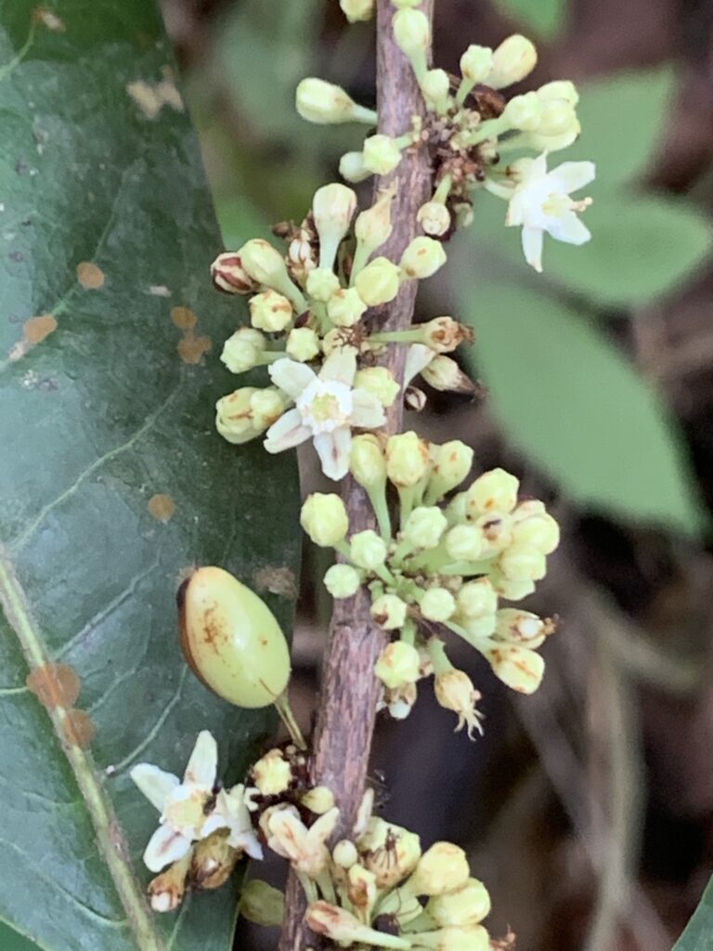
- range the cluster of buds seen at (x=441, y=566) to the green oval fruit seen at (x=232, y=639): 14 millimetres
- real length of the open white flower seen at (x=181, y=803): 10 millimetres
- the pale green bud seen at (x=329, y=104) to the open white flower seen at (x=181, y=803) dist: 50 millimetres
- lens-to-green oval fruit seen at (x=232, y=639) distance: 115 millimetres
